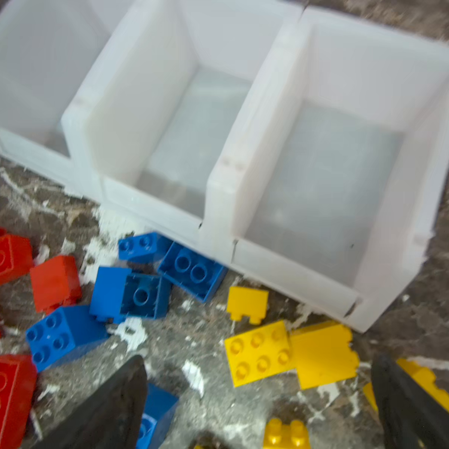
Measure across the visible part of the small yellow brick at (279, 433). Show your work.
True size ≈ 3.1 cm
Edge pixels: (264, 433), (308, 433)
Size in the image = 308 - 264 = 44 px
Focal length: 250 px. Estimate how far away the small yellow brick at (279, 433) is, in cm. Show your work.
Depth = focal length * true size / size in the image = 250 * 3.1 / 44 = 17.6 cm
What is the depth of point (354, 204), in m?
0.22
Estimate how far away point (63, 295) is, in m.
0.22
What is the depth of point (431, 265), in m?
0.21
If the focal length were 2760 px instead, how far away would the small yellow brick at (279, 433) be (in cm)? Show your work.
Depth = focal length * true size / size in the image = 2760 * 3.1 / 44 = 194.5 cm
